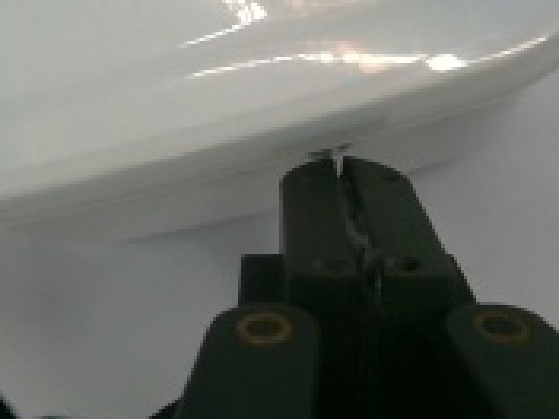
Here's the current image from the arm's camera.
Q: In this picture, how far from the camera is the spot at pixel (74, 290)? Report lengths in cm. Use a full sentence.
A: From the viewpoint of this photo, the spot at pixel (74, 290) is 15.7 centimeters away.
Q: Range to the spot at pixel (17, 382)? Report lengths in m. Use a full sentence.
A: The distance from the camera to the spot at pixel (17, 382) is 0.155 meters.
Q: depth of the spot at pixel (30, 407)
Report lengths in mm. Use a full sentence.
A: From where the picture was taken, the spot at pixel (30, 407) is about 154 millimeters away.
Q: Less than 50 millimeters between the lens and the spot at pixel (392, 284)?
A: No
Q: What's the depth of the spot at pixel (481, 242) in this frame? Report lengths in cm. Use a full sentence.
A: The spot at pixel (481, 242) is at a depth of 14.4 centimeters.
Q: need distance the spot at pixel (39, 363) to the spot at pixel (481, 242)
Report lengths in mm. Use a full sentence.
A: The distance separating the spot at pixel (39, 363) and the spot at pixel (481, 242) is roughly 100 millimeters.
